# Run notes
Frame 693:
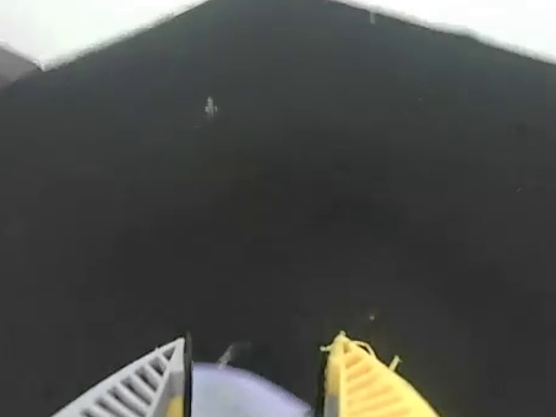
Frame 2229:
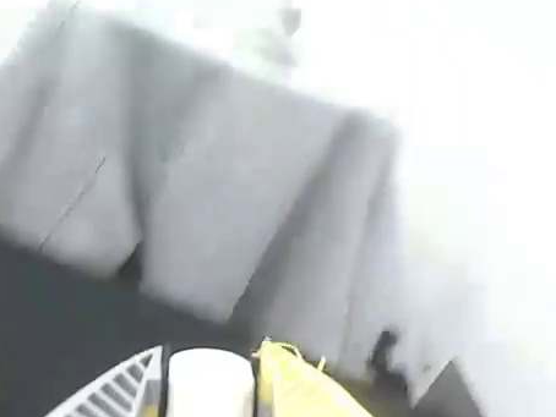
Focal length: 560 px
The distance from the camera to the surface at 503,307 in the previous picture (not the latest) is 33.2 cm.
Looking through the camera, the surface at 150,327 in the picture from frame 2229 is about 44.5 cm away.
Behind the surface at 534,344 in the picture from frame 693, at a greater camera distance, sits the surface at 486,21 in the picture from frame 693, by 24.2 cm.
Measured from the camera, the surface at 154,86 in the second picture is 60.4 cm away.
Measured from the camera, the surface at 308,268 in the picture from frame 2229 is 77.3 cm away.
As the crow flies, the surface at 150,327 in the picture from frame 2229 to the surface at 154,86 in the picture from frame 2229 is 28.4 cm.
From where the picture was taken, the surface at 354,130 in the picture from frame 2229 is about 69.0 cm away.
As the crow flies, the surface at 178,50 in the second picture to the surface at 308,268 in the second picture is 34.6 cm.
